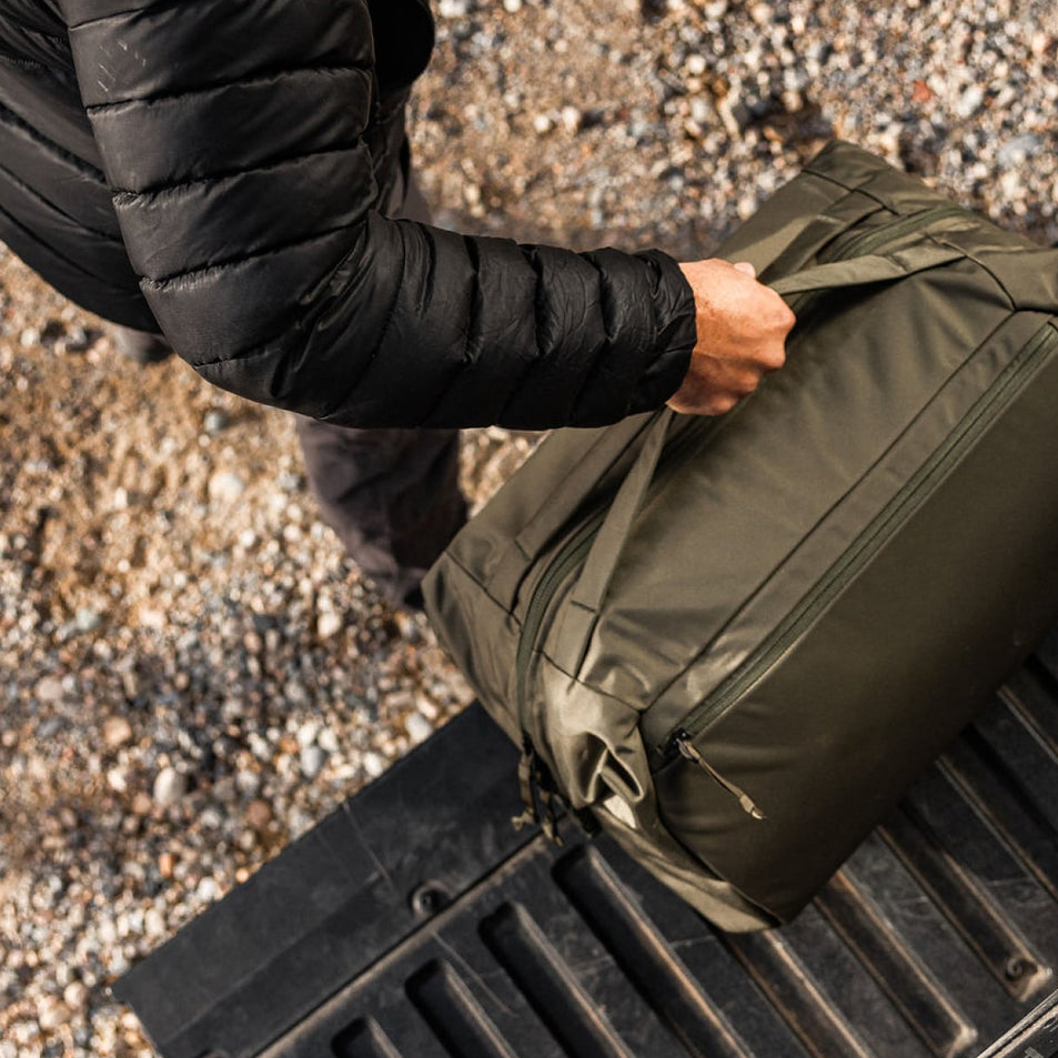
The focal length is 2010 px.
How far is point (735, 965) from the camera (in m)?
1.62
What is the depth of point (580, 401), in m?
1.33
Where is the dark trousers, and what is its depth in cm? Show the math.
Position in the image: (386, 499)
Edge pixels: (306, 415), (431, 564)
Span in pixels = sqrt((431 - 306)^2 + (564 - 415)^2) = 194 px
Physical span: about 17.4 cm
Depth = focal length * physical span / span in pixels = 2010 * 17.4 / 194 = 180.3 cm
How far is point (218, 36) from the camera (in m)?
1.12
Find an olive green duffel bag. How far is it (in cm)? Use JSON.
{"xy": [808, 547], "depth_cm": 144.0}
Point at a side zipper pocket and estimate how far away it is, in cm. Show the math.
Position in the image: (850, 562)
Edge pixels: (662, 766), (1054, 326)
Span in pixels = sqrt((1054 - 662)^2 + (766 - 326)^2) = 589 px
Physical span: about 42.2 cm
Depth = focal length * physical span / span in pixels = 2010 * 42.2 / 589 = 144.0 cm
